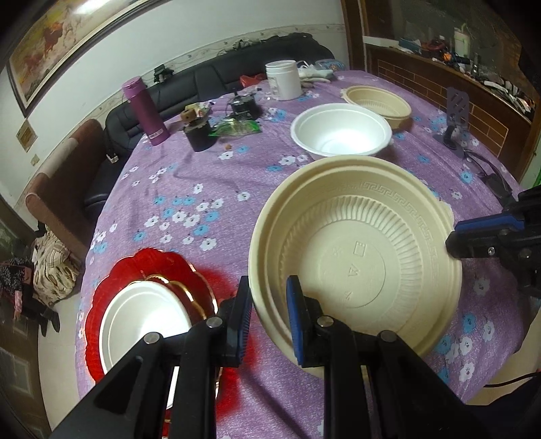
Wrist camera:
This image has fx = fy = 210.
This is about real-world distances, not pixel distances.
From the spot at pixel (397, 315) to the spot at pixel (293, 164) it is 263 mm.
Relative to the camera, the spot at pixel (268, 358) sits at a depth of 163 mm.
As the crow flies, the spot at pixel (338, 198) to the spot at pixel (363, 84) is 574 mm.
In camera coordinates, the spot at pixel (363, 84) has a depth of 476 mm.
As far as I can tell, the spot at pixel (374, 99) is 373 mm from the camera.
The 3D distance between the spot at pixel (362, 257) and the spot at pixel (374, 99) comes to 426 mm.
As far as I can tell, the spot at pixel (293, 164) is 320 mm from the camera.
The estimated depth of the spot at pixel (397, 315) from the camera is 126 mm.
